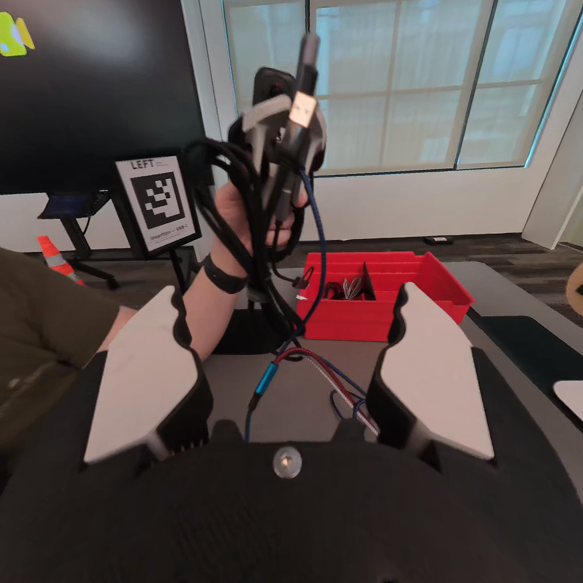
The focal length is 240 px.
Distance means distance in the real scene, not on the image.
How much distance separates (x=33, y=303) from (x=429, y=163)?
325.0 cm

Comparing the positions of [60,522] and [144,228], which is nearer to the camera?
[60,522]

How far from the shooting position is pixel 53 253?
1.402 metres

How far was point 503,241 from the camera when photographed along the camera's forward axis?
278.1 centimetres

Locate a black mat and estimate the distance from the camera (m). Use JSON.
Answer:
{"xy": [520, 340], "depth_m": 0.448}

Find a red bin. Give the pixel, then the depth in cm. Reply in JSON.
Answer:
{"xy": [435, 284], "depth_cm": 51.2}

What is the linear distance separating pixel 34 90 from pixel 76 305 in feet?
5.195

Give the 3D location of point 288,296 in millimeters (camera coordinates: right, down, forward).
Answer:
(-8, 13, 623)

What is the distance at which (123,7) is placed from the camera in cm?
100.5

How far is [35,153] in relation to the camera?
1.310 metres

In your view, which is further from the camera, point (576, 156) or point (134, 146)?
point (576, 156)

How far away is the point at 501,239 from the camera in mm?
2838

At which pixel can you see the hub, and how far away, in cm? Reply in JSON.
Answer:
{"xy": [301, 94], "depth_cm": 14.0}

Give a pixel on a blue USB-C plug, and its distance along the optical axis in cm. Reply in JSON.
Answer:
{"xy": [265, 378], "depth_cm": 18.1}

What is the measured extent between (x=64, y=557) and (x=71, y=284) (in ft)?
1.348

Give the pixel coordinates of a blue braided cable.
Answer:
(323,256)

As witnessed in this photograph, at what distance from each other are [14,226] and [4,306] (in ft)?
11.590

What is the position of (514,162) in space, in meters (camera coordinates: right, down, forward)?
(2.352, -1.364, 2.583)

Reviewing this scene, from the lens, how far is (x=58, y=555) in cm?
4.1

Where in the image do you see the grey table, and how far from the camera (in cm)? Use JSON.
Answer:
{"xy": [302, 416], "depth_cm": 34.9}

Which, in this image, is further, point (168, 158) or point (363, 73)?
point (363, 73)

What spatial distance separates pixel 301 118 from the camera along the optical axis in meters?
0.145

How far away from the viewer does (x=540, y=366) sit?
0.397 metres
